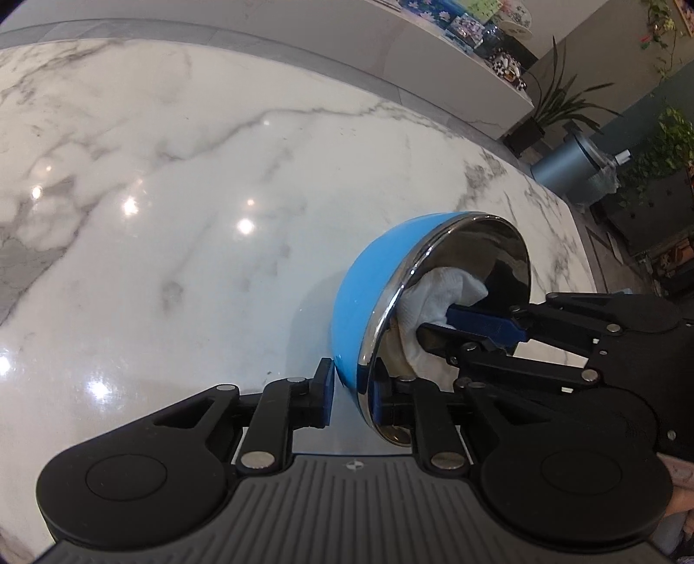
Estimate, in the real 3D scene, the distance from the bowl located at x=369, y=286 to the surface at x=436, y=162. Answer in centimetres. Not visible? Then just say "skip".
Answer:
27.4
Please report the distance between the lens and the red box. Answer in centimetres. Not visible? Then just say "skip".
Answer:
skip
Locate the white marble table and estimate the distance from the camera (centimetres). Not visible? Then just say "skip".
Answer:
x=173, y=195, 18.7 cm
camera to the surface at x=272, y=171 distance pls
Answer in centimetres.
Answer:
23.2
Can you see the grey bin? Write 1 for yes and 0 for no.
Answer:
1
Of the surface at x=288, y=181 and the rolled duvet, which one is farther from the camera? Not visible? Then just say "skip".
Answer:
skip
